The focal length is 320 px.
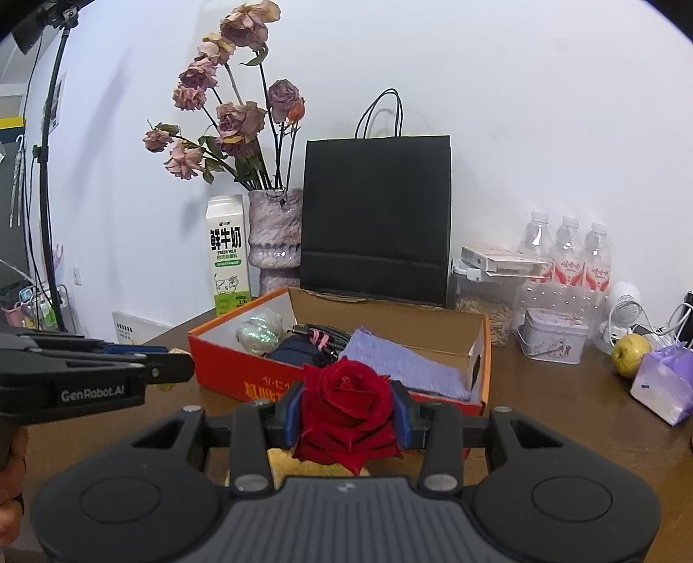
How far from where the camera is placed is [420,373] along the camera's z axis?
1.133 ft

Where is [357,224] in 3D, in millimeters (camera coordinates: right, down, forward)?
(15, -144, 515)

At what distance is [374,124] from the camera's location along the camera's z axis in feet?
1.793

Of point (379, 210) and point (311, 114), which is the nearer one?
point (379, 210)

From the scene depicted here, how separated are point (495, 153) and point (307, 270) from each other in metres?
0.409

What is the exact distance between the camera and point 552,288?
475mm

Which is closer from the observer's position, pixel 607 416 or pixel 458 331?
pixel 607 416

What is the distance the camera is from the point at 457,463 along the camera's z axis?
0.062 metres

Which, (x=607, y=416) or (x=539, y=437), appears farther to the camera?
(x=607, y=416)

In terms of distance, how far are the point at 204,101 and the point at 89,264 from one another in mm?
1047

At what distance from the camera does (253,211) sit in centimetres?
55.5

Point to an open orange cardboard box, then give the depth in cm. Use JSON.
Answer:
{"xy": [243, 381], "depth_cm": 32.9}

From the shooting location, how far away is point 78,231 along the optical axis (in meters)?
1.036

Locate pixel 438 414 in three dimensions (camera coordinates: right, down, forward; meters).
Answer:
(0.027, 0.030, 0.089)

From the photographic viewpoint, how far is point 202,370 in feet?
1.173

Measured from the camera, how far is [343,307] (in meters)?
0.512

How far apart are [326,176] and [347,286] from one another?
0.193m

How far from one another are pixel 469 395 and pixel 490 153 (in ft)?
1.429

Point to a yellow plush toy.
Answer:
(299, 466)
